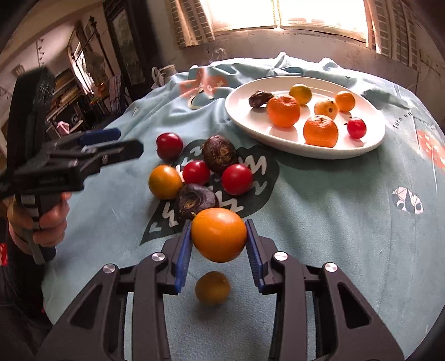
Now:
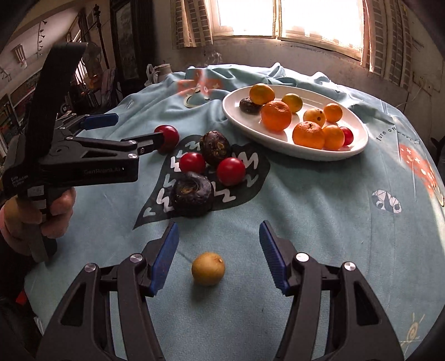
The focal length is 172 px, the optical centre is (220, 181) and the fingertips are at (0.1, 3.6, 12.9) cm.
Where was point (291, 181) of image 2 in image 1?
[303, 187]
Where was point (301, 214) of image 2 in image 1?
[314, 226]
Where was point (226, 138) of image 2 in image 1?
[231, 141]
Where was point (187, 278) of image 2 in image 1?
[192, 297]
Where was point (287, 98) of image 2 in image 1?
[295, 89]
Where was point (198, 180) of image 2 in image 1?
[201, 192]
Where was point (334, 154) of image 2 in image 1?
[348, 152]
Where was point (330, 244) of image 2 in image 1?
[344, 259]
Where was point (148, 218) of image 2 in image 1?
[154, 233]
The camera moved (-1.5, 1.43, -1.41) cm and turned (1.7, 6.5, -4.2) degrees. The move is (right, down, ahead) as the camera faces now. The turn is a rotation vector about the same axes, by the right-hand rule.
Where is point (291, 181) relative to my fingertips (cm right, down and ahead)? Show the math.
Match in image 1: (303, 187)
Lens distortion: small
With the camera's turn undone = (303, 187) rotated by (-1.7, -6.5, 4.2) degrees = (279, 197)
Disparity in y = 197 − 181 = 16 px
Pixels from centre = 197 − 181 = 16 px
Depth = (focal length × move down − pixels from centre × move ahead) / disparity = (172 × 1.43 − 16 × (-1.41)) / 16 = (245.96 − (-22.56)) / 16 = 268.52 / 16 = 16.8 cm
Right of the camera ≈ 7.4 cm
Down from the camera ≈ 0.0 cm
From the fingertips = (right, down, depth) − fingertips = (7.4, 0.0, 16.8) − (0.1, 3.6, 12.9) = (7.3, -3.6, 3.9) cm
Between the fingers? no
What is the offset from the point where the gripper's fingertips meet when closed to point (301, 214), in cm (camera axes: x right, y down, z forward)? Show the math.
Match in image 1: (314, 226)
Lens distortion: too large to triangulate
Estimated depth ≈ 14.3 cm
Right of the camera ≈ 7.5 cm
Down from the camera ≈ 3.1 cm
From the fingertips = (right, down, depth) − fingertips = (7.5, 3.1, 14.3) − (0.1, 3.6, 12.9) = (7.4, -0.5, 1.4) cm
Between the fingers? no
